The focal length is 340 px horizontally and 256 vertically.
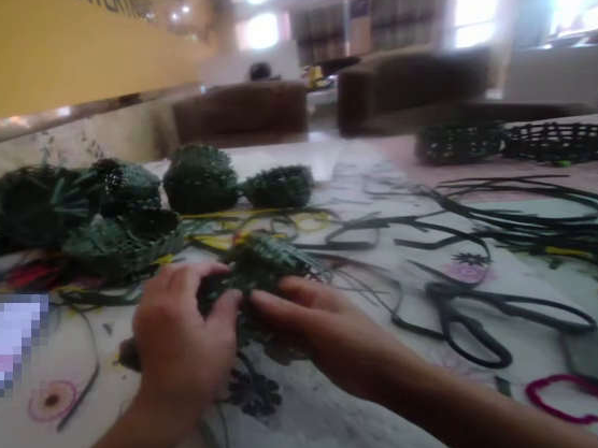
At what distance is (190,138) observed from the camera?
1.89 metres

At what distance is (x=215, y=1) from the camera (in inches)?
162.65

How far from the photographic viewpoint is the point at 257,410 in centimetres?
34.5

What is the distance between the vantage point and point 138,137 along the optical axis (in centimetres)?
158.4

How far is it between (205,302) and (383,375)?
13.5 cm

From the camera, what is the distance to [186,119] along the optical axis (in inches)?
69.20

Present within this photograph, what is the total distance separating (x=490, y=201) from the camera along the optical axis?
760 mm

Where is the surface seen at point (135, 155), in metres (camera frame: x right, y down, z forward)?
(-0.812, -0.470, 1.575)

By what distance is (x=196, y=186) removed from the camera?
70.7 cm

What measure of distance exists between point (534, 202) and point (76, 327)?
793mm

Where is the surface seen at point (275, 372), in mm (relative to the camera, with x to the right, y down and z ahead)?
(-28, 203, 390)

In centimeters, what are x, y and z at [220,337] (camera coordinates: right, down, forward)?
(-5.4, 10.7, 24.9)

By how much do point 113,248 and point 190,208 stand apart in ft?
0.73

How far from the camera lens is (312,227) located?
666 mm

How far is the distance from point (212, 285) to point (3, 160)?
0.80 m

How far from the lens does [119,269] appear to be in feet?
1.59
